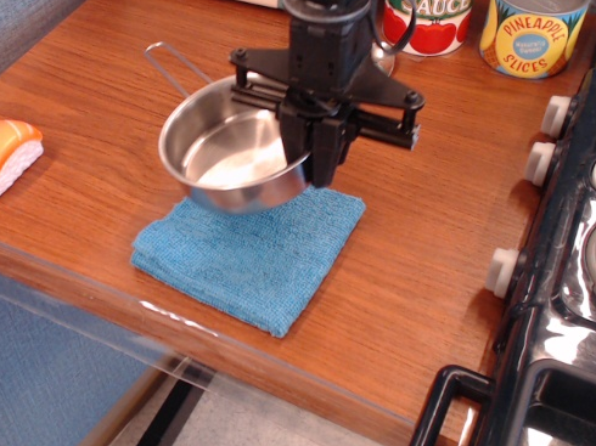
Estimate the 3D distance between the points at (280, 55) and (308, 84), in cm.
2.9
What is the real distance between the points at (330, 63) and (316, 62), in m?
0.007
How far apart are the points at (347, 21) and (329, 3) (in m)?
0.011
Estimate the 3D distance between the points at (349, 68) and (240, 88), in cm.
6.5
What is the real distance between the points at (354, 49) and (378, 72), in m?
0.022
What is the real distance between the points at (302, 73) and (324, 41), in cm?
2.4
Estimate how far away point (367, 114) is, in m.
0.374
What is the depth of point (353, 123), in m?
0.374
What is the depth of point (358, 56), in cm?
36.5
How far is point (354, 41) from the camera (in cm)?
35.1
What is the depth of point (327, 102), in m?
0.381
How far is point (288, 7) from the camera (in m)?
0.331
